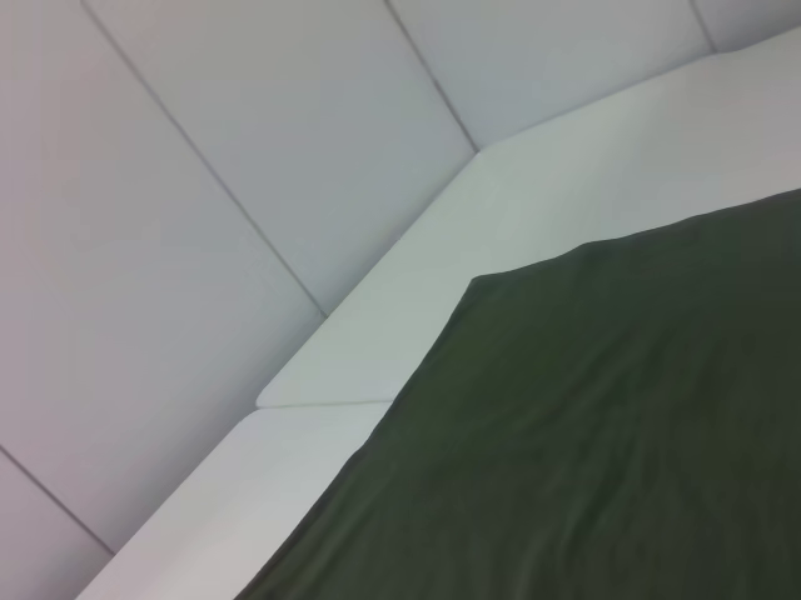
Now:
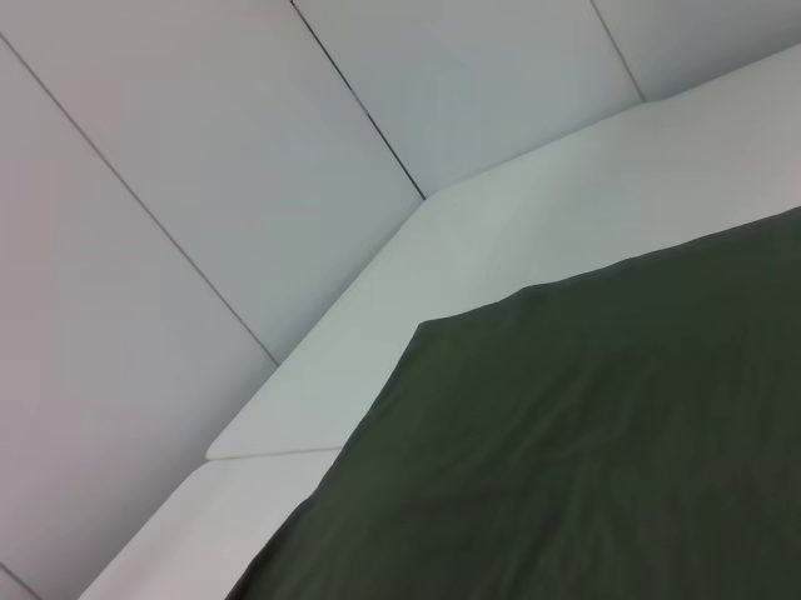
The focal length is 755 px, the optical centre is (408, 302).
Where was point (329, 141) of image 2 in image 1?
[382, 91]
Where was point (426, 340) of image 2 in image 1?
[478, 296]
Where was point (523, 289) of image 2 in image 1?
[583, 245]
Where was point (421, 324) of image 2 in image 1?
[474, 279]
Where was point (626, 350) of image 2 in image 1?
[695, 310]
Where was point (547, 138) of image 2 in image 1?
[609, 89]
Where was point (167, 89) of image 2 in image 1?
[221, 33]
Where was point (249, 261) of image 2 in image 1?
[300, 212]
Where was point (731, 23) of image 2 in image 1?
out of view
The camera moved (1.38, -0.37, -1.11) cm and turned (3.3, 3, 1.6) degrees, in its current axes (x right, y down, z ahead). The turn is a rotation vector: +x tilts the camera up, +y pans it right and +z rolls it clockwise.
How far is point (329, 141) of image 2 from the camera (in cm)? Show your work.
In image 1: (382, 91)
Lens distortion: small
Without the rotation = (382, 91) rotated by (-3.3, -3, -1.6) degrees = (338, 138)
Parallax in x = 338 − 329 = 9 px, too small to triangulate
Estimated depth ≈ 112.0 cm
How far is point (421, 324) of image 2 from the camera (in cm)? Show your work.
In image 1: (474, 279)
Lens distortion: small
Without the rotation = (474, 279) rotated by (-3.3, -3, -1.6) degrees = (434, 321)
Parallax in x = 434 − 421 = 13 px
Pixels from centre = 434 − 408 = 26 px
Depth = (focal length × move right − pixels from centre × move ahead) ÷ parallax = (755 × 1.38 − 26 × (-1.11)) ÷ 13 = (1041.9 − (-28.86)) ÷ 13 = 1070.76 ÷ 13 = 82.4 cm
